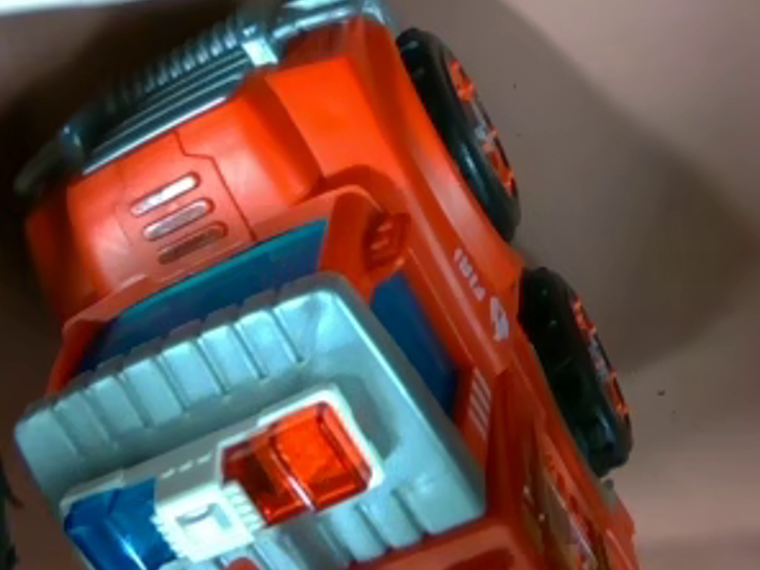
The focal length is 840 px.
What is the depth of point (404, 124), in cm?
9.8
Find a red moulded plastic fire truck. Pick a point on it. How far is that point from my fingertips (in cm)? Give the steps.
Where the fingertips would meet: pixel (404, 492), depth: about 9.5 cm
Red moulded plastic fire truck: pixel (327, 435), depth: about 7.5 cm
Forward = object depth - fingertip depth = 7.5 - 9.5 = -2.0 cm
Right of the fingertips: about -0.7 cm
Down from the fingertips: about -1.2 cm
Total distance = sqrt(forward^2 + right^2 + down^2) = sqrt((-2.0)^2 + (-0.7)^2 + (-1.2)^2) = 2.4 cm
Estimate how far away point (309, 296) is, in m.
0.075
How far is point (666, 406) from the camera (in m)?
0.155
